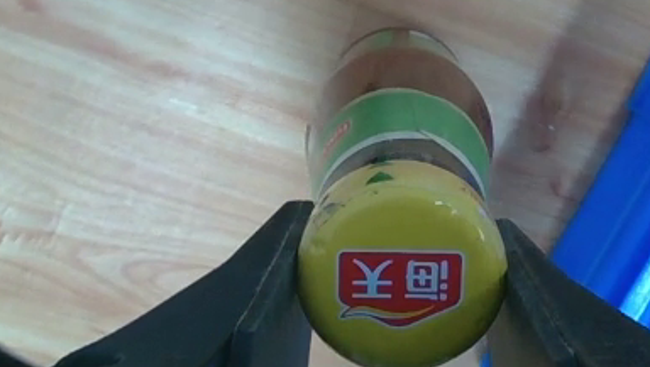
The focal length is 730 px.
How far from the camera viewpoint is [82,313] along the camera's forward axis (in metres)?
0.32

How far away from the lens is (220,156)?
0.991 feet

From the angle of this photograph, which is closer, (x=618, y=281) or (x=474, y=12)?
(x=618, y=281)

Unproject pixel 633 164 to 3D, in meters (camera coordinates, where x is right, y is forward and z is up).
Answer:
(0.125, 0.284, 0.007)

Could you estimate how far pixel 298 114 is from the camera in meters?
0.30

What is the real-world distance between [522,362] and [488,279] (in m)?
0.03

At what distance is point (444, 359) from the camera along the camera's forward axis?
11.7 cm

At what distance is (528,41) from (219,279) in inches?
8.86

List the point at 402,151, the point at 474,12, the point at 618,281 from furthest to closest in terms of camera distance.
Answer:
the point at 474,12 → the point at 618,281 → the point at 402,151

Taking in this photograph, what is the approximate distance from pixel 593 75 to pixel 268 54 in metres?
0.14

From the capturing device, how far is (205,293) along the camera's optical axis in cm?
9.9

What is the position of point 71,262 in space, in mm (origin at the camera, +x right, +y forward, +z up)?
(-102, 312, -32)

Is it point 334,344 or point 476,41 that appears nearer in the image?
point 334,344

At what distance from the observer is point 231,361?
0.08m

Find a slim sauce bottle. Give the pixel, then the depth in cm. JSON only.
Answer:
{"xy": [402, 268], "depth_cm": 11.1}

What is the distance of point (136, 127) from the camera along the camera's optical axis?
0.30 metres

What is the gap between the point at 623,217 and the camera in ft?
0.91
